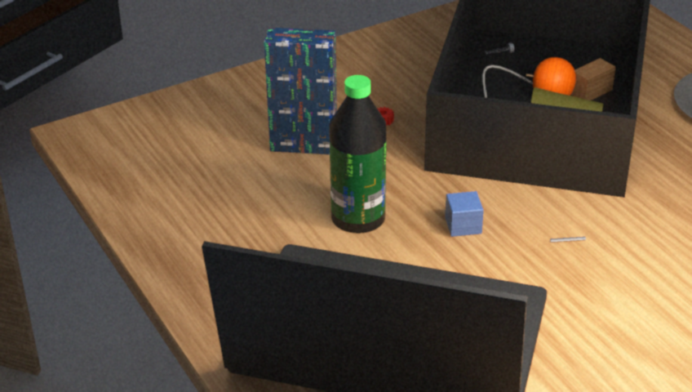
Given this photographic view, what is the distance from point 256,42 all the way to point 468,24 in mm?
1528

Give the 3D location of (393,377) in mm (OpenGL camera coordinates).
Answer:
(49, -187, -1363)

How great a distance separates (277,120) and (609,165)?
43.2cm

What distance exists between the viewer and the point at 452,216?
1602mm

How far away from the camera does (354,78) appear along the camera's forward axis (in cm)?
154.1

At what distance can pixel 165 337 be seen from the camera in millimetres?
1511

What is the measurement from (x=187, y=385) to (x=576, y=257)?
104.8cm

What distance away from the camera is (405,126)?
5.954 feet

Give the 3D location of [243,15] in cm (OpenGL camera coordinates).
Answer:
(-27.2, 47.8, -350.6)

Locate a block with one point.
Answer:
(463, 213)

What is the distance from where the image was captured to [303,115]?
5.669 feet

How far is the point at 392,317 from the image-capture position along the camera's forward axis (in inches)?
50.87

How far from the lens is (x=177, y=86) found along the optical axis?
189.9cm

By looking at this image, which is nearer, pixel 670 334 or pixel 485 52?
pixel 670 334

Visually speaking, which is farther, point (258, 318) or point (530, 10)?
point (530, 10)

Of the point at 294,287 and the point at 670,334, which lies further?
the point at 670,334

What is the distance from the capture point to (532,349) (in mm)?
1448

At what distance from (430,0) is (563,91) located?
1.795 metres
